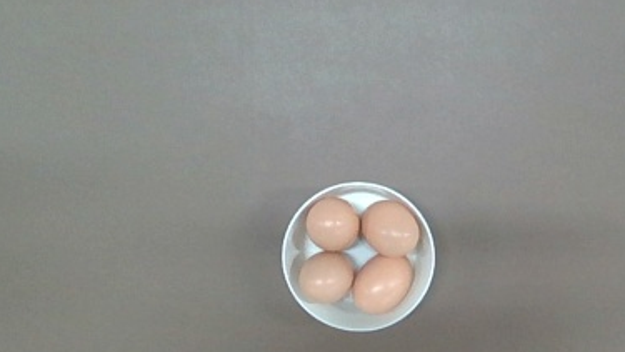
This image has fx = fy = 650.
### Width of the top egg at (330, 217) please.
roughly 1.6 in

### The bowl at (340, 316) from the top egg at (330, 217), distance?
roughly 3.2 in

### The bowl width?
roughly 4.7 in

